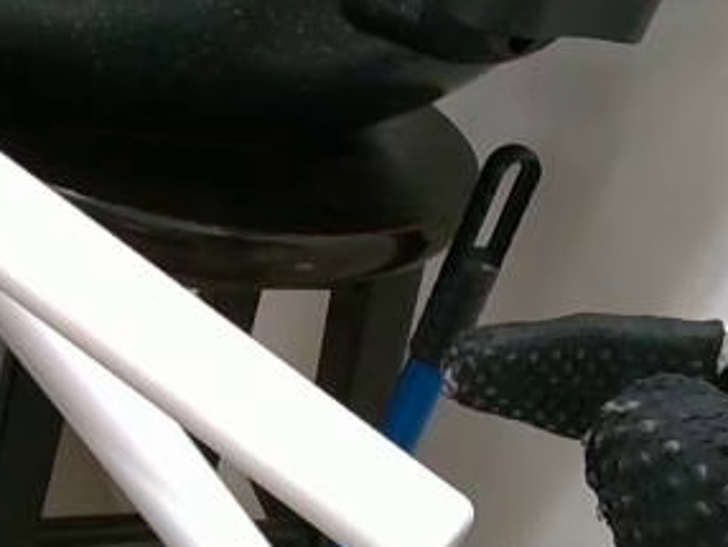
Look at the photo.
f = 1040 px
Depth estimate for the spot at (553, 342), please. 24.0 cm.
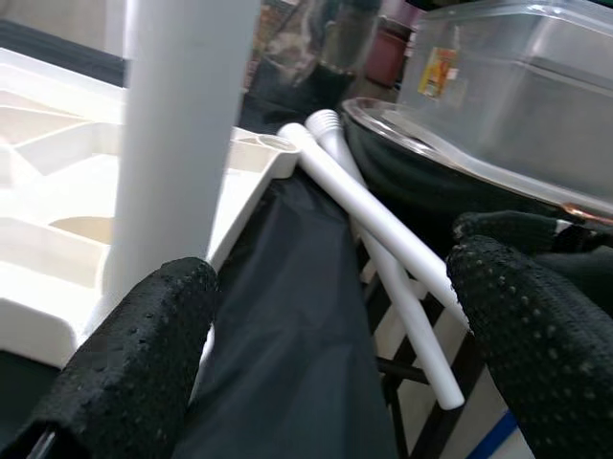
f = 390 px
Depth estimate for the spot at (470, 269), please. 9.3 cm.
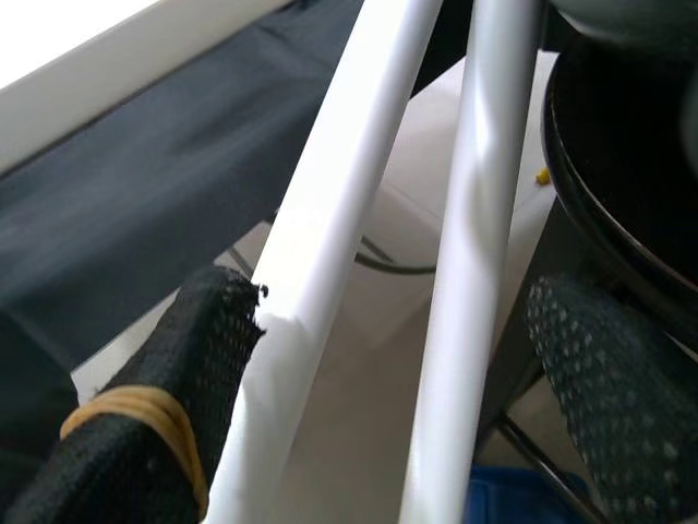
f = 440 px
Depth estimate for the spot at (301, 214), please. 13.7 cm.
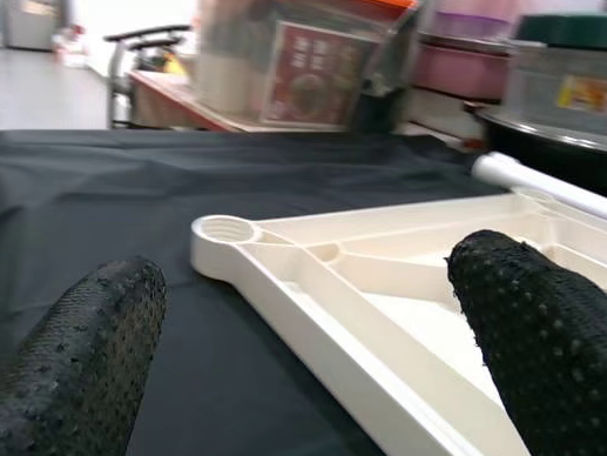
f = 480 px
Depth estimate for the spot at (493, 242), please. 9.6 cm.
